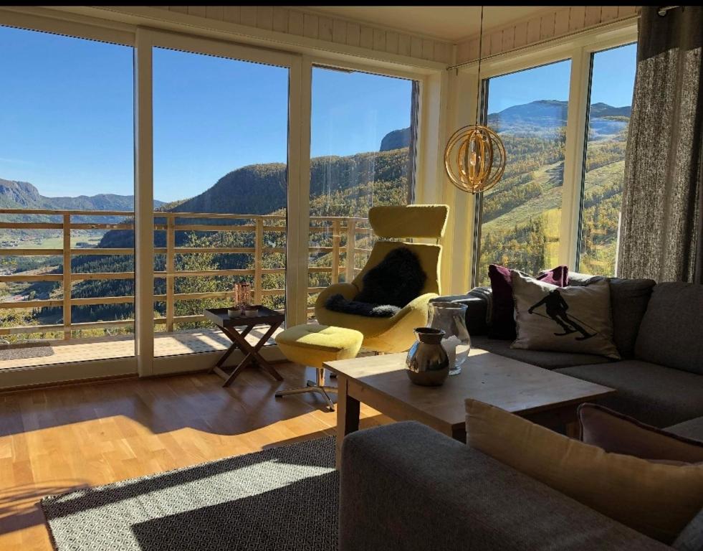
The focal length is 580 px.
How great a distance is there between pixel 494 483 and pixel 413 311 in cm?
262

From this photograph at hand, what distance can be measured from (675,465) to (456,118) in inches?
173

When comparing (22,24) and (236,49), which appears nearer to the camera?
(22,24)

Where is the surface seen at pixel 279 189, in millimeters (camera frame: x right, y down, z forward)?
(-560, -668, 4504)

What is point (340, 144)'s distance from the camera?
15.5 feet

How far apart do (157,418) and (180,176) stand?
69.1 inches

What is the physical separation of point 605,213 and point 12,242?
152 inches

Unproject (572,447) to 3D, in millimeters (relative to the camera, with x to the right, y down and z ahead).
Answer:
(398, 310, 1051)

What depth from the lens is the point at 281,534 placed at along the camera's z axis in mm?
2109

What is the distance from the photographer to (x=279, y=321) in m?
3.98

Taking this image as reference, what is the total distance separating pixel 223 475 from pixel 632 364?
2056 millimetres

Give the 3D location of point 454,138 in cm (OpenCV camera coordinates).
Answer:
(87, -116, 494)

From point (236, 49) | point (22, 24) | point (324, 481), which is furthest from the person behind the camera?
point (236, 49)

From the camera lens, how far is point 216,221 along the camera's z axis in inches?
170

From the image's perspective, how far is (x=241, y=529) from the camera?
2.14 metres

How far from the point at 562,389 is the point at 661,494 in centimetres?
138

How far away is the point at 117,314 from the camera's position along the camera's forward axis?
13.3 feet

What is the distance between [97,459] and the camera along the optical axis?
107 inches

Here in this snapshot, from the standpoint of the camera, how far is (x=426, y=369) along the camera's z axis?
225 centimetres

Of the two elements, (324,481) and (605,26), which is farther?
(605,26)

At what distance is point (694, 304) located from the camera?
284 centimetres

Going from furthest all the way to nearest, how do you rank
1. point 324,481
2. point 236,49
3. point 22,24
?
1. point 236,49
2. point 22,24
3. point 324,481

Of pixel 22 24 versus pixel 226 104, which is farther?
pixel 226 104
